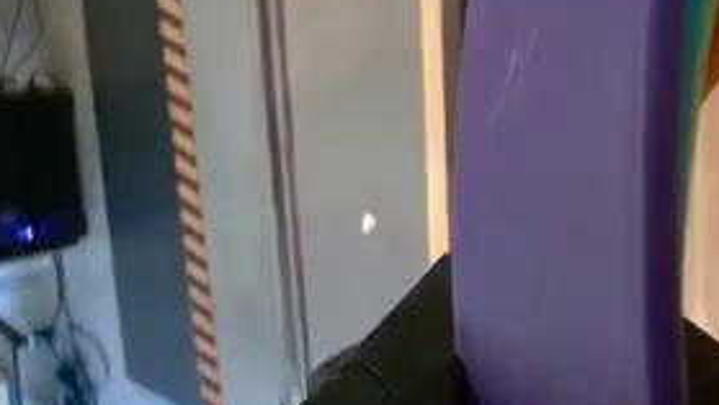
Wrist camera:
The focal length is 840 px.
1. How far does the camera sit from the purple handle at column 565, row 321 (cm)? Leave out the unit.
6.3
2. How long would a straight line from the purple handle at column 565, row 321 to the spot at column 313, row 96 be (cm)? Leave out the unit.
168.3
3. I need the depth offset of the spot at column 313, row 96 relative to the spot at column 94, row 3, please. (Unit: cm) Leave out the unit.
-61.4
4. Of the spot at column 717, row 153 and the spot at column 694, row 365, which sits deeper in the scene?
spot at column 717, row 153
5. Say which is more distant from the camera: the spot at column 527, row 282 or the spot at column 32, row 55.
spot at column 32, row 55
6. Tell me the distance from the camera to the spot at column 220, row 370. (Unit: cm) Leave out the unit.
220.0
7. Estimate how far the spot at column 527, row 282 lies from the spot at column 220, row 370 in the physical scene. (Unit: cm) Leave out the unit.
220.1
